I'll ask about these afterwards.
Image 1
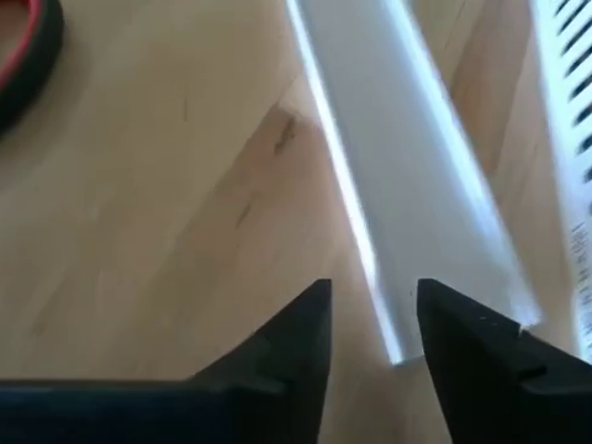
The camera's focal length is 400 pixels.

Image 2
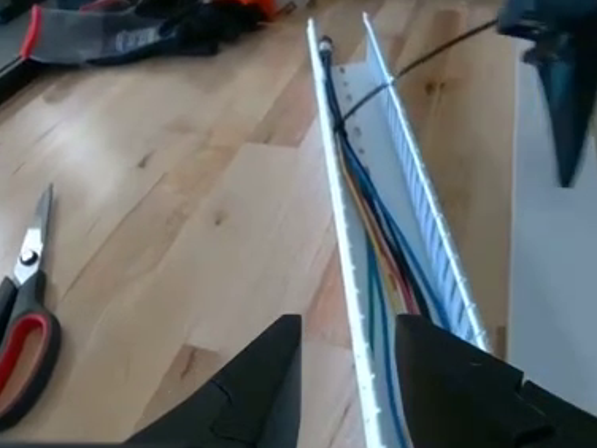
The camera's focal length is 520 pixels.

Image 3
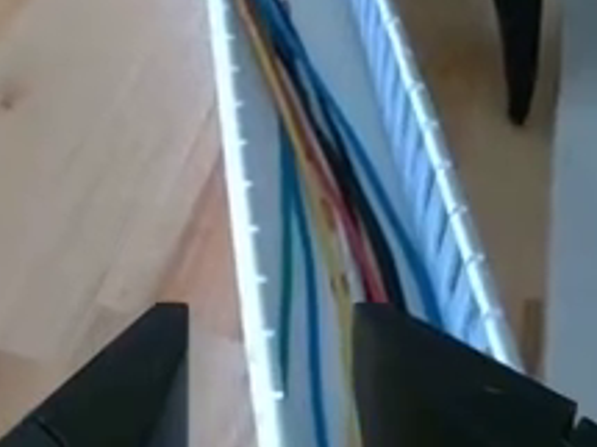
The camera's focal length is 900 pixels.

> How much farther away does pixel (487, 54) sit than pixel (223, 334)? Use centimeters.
7.4 cm
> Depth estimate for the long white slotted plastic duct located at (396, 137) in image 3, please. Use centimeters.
27.2 cm
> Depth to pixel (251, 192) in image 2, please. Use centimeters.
36.1 cm
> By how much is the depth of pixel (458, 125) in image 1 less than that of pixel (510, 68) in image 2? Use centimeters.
28.1 cm
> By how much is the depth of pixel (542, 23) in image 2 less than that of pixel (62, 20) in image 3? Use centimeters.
8.7 cm
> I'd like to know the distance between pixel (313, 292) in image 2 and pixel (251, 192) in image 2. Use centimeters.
10.3 cm
